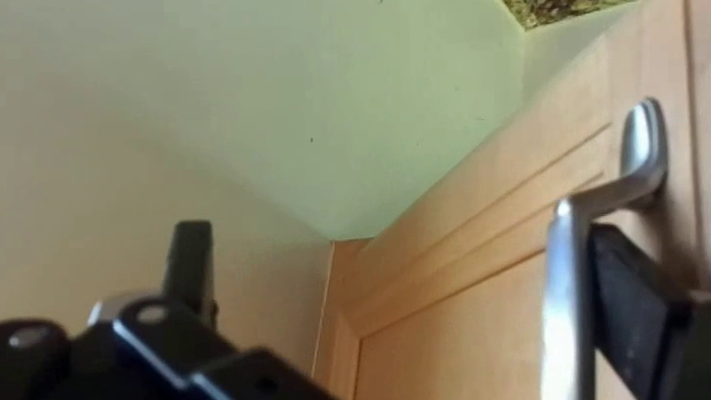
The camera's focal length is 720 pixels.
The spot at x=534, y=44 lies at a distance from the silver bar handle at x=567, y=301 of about 74.5 centimetres.
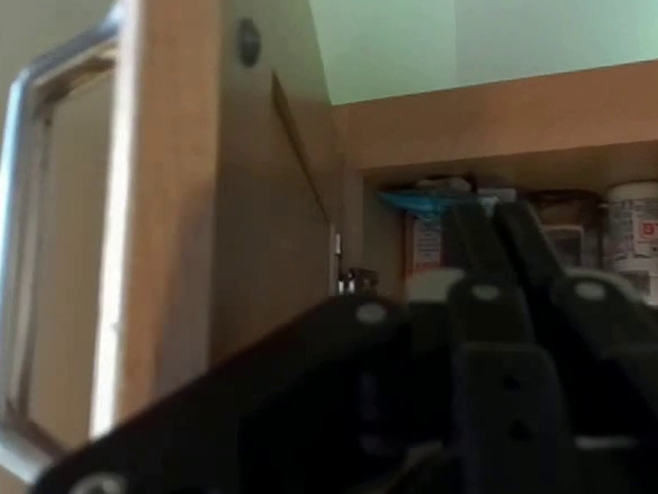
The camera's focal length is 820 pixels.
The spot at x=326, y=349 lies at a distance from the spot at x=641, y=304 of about 5.1 centimetres.
